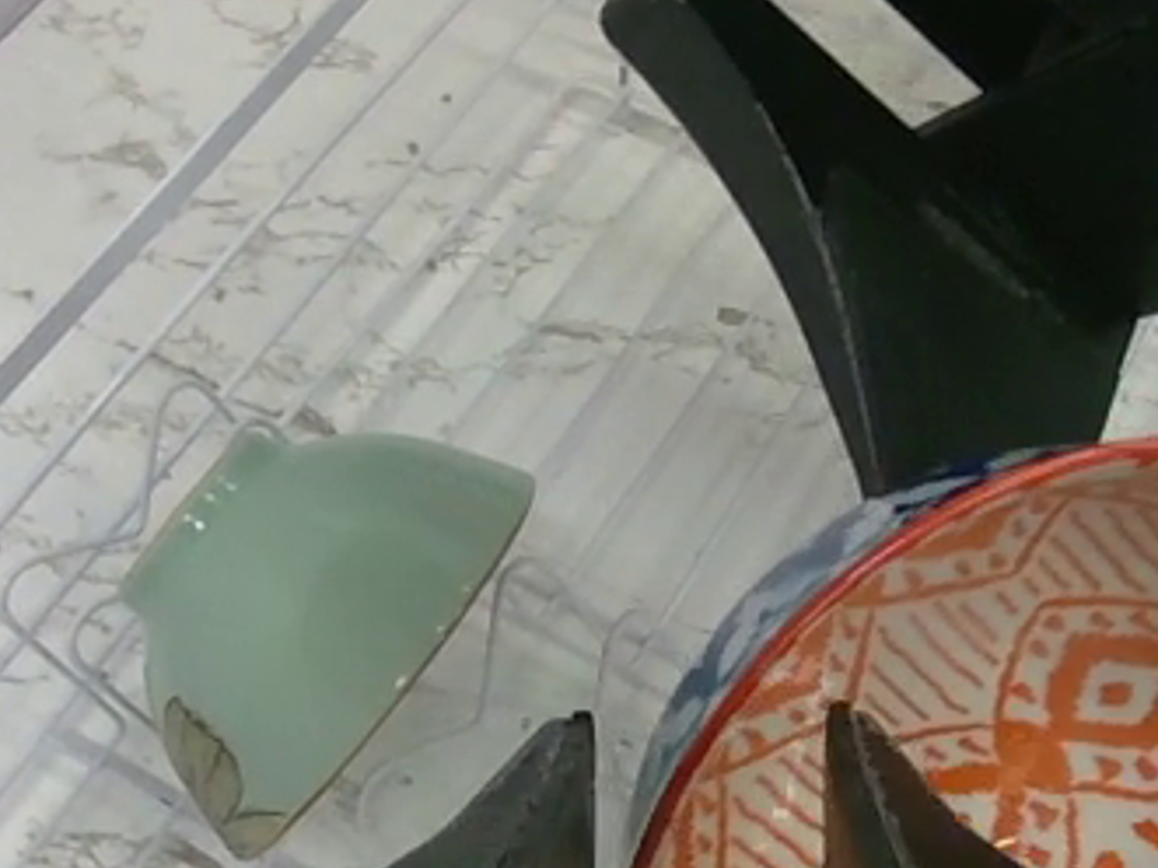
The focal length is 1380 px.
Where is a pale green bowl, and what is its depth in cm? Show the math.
Position in the image: (320, 568)
Opposite edges: (170, 752), (419, 441)
Size in pixels = sqrt((419 - 170)**2 + (752 - 441)**2) = 398 px
Real size ~ 9.2 cm
Depth = focal length * real size / size in pixels = 1380 * 9.2 / 398 = 31.9 cm
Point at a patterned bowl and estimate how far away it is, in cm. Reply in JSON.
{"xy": [1079, 631], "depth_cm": 17.9}
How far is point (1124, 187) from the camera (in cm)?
20.4
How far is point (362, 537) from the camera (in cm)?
31.4
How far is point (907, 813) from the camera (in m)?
0.111
